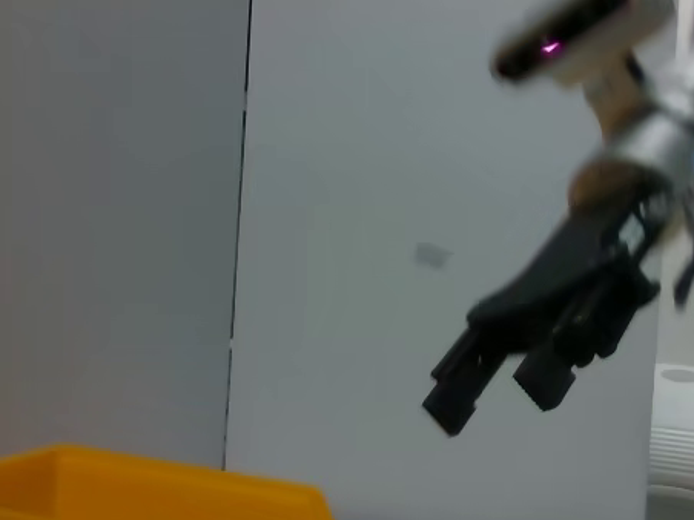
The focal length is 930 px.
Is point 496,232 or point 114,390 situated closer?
point 114,390

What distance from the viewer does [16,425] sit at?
63.0 cm

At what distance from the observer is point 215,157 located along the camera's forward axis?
35.05 inches

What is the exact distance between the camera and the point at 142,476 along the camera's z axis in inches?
21.70

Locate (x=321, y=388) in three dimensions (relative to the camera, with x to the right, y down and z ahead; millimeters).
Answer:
(-25, 126, 911)

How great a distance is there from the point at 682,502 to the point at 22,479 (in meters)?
2.153

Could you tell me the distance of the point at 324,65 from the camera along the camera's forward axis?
3.028 ft

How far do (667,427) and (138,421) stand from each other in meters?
1.951

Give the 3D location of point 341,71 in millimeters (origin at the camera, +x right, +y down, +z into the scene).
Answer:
(-6, -184, 918)

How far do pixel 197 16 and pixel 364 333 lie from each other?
33.3 cm

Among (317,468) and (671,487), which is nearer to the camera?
(317,468)

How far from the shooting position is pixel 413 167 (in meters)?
0.895

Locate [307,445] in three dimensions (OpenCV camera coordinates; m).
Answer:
(-0.038, 0.183, 0.912)

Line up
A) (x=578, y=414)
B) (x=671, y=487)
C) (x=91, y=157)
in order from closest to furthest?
(x=91, y=157)
(x=578, y=414)
(x=671, y=487)

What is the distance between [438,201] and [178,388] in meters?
0.298

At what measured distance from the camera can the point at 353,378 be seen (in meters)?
0.902

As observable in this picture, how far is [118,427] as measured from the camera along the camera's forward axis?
2.453 feet

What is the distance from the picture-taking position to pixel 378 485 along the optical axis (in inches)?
35.13

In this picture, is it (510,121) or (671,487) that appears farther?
(671,487)

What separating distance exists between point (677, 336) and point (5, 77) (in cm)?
227.8

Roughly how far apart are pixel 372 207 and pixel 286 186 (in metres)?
0.091

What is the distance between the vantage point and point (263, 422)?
36.45 inches

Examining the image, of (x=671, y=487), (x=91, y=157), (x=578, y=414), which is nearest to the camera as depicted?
(x=91, y=157)
